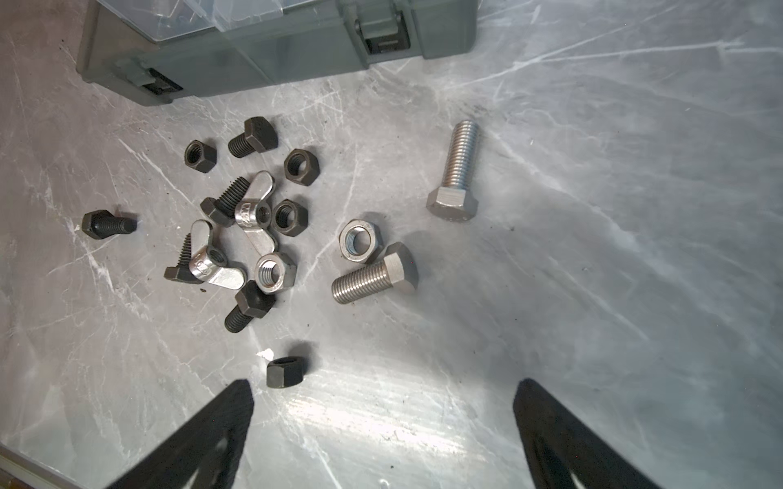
**Distance from the jaw tips to the black nut along the approach axis?**
Only counting the approach direction, the black nut is forward of the fingertip plane by 4.8cm.

**Is the black nut on the gripper's right or left side?**
The black nut lies to the gripper's left.

